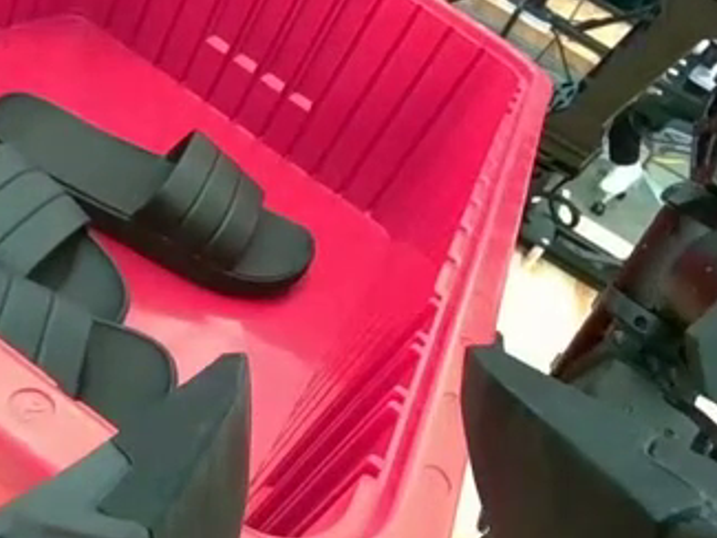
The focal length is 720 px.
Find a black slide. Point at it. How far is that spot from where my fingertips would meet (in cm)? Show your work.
Where the fingertips would meet: pixel (364, 383), depth ≈ 11.0 cm
Black slide: pixel (177, 203), depth ≈ 49.4 cm
Ahead = object depth - fingertip depth = 49.4 - 11.0 = 38.4 cm
Right of the fingertips ≈ -9.4 cm
Down from the fingertips ≈ -5.7 cm
Distance = √(ahead² + right² + down²) = √(38.4² + (-9.4)² + (-5.7)²) = 39.9 cm
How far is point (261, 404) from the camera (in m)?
0.466
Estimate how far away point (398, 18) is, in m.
0.622
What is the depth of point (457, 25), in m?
0.607
